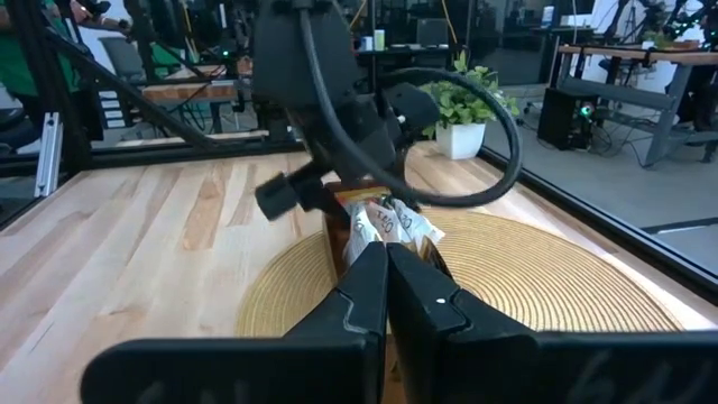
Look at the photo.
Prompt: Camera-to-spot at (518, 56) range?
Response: 381cm

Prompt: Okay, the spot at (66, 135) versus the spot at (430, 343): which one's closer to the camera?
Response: The spot at (430, 343)

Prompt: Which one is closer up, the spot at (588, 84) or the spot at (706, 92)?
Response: The spot at (706, 92)

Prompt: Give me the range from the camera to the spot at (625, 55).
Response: 229cm

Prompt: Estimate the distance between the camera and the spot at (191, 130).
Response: 69cm

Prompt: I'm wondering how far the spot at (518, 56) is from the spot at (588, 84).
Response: 99cm

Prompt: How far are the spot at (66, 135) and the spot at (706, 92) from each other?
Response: 365cm

